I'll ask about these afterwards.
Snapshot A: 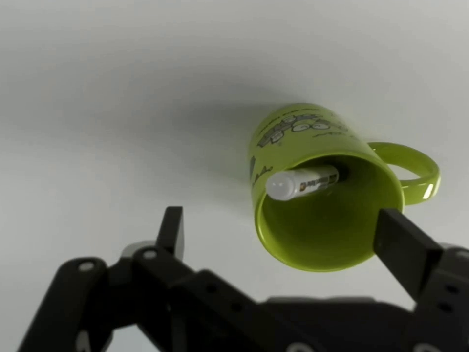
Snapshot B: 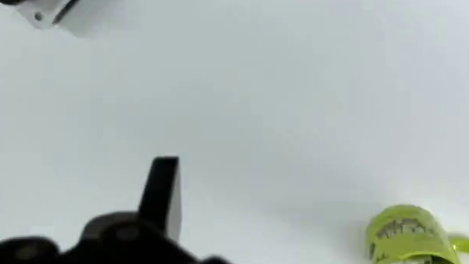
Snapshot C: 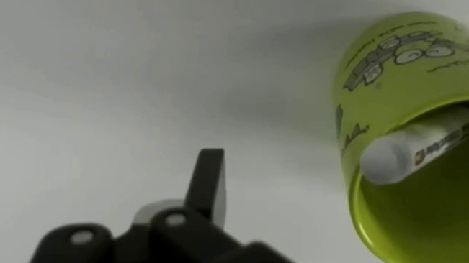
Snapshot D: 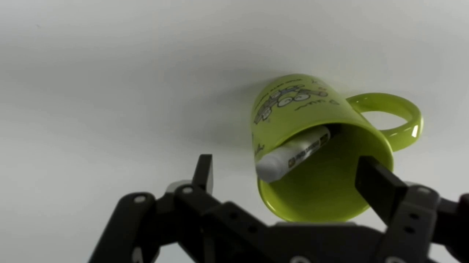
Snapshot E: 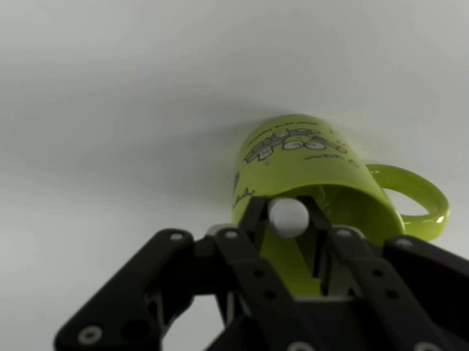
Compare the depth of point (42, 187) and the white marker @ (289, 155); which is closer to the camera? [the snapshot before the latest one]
white marker @ (289, 155)

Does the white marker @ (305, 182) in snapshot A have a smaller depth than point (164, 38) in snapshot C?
yes

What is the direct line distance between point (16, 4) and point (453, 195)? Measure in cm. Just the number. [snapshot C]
23.1

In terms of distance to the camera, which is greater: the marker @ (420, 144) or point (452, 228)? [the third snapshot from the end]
point (452, 228)

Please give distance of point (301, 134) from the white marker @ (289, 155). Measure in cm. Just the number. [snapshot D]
3.3

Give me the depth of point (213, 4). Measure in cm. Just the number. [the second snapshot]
56.4

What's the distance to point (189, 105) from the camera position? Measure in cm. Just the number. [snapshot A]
27.7

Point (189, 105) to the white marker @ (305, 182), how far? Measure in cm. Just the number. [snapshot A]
12.5

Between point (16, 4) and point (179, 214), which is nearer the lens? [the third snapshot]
point (179, 214)

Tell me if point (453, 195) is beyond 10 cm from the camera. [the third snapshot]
yes

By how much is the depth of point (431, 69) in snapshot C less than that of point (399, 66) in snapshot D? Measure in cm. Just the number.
4.1

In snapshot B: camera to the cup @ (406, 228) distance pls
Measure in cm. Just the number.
57.1

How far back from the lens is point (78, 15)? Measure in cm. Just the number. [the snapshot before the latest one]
21.0

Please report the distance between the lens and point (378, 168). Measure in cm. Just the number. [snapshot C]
15.9

